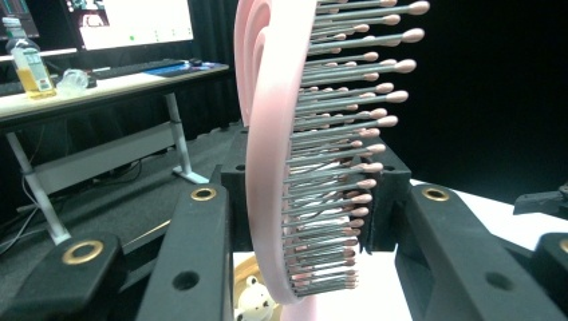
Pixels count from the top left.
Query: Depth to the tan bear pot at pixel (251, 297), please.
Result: 23.0 centimetres.
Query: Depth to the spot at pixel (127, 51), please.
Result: 152.9 centimetres.
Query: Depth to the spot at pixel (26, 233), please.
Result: 151.7 centimetres.
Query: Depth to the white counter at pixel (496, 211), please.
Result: 46.4 centimetres.
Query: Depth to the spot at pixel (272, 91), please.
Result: 6.2 centimetres.
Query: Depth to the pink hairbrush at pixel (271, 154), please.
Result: 6.5 centimetres.
